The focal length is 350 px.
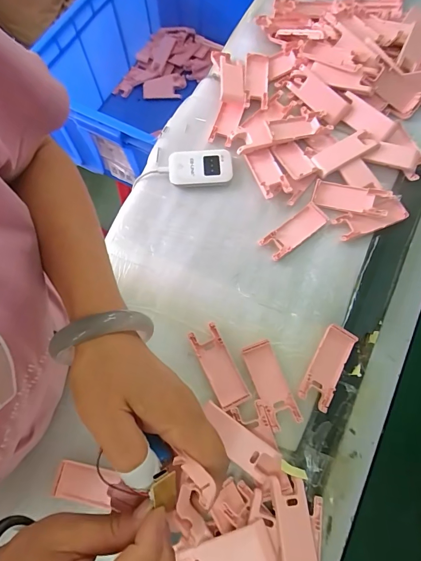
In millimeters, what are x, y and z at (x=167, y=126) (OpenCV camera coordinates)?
(-70, -250, 569)

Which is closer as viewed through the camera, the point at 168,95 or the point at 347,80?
the point at 347,80

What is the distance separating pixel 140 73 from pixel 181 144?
54.5cm

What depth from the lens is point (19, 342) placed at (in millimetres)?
249

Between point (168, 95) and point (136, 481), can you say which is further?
point (168, 95)

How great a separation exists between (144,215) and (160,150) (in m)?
0.115

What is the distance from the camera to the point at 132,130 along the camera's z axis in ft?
2.080

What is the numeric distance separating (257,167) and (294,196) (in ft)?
0.244

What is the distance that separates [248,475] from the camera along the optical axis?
40.5 cm

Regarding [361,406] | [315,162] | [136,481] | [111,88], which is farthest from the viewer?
[111,88]

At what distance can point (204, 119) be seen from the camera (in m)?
0.574

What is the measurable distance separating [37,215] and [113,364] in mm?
138

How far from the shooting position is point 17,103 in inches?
9.22

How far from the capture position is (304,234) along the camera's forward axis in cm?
50.4

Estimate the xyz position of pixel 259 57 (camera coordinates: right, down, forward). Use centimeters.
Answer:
(8.1, -36.8, 57.7)

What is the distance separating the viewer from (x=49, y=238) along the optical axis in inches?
10.51

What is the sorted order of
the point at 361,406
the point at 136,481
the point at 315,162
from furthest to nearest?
the point at 315,162
the point at 361,406
the point at 136,481

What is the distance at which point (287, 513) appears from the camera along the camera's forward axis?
1.242 feet

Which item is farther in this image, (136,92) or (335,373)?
(136,92)

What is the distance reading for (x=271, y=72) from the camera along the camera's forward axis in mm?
593

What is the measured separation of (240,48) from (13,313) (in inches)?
23.47

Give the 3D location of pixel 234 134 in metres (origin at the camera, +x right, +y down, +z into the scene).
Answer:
(0.037, -0.229, 0.548)

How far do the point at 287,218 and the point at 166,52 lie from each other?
0.724m
